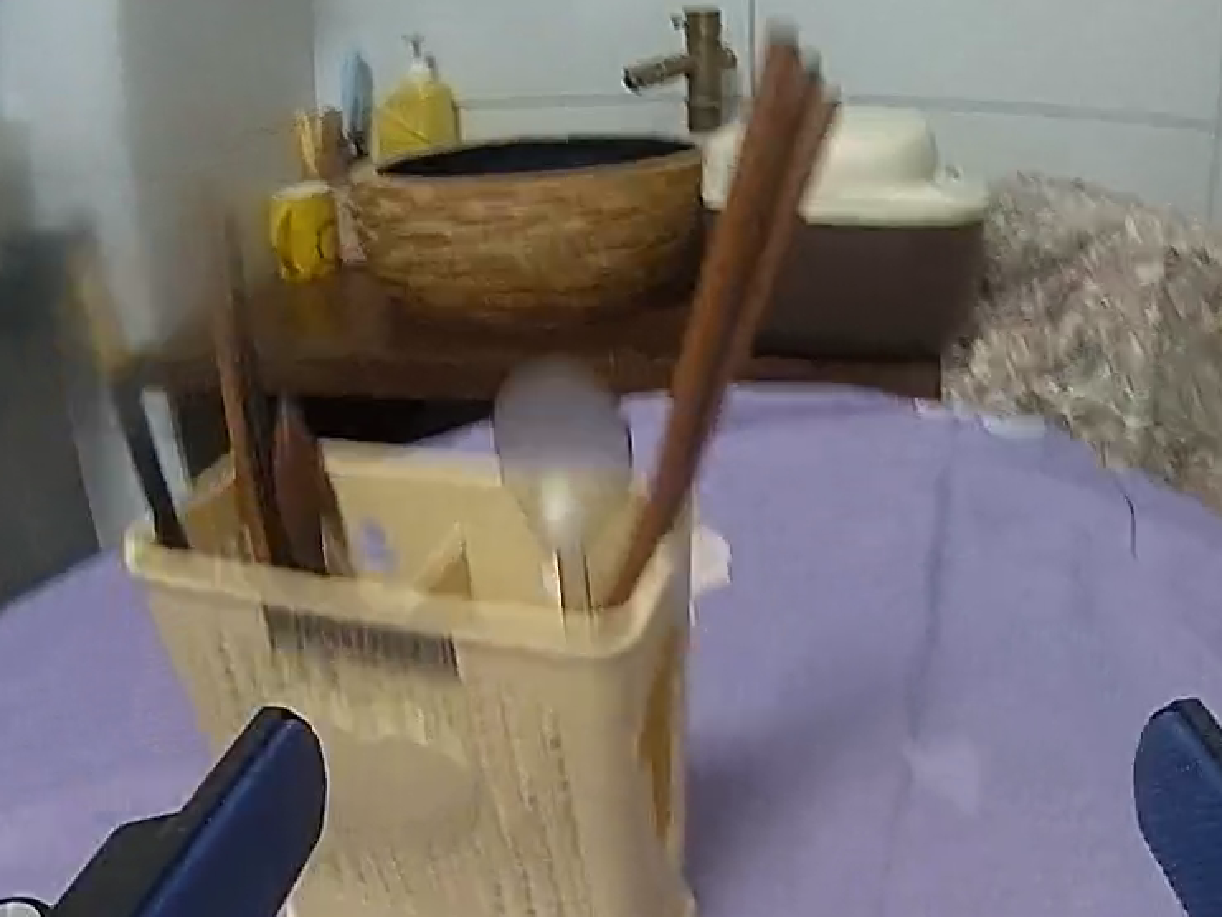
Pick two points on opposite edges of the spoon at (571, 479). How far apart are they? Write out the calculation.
True span ≈ 3.2 cm
Opposite edges: (517, 503), (631, 454)
Apparent span = √((631 − 517)² + (503 − 454)²) = 124 px
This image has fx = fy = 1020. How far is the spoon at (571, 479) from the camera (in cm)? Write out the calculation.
Depth = focal length × true span ÷ apparent span = 1020 × 3.2 ÷ 124 = 26.3 cm
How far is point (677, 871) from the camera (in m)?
0.287
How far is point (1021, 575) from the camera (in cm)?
48.9
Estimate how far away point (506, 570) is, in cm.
28.0
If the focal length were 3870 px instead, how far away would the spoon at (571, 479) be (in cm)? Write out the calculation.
Depth = focal length × true span ÷ apparent span = 3870 × 3.2 ÷ 124 = 99.9 cm
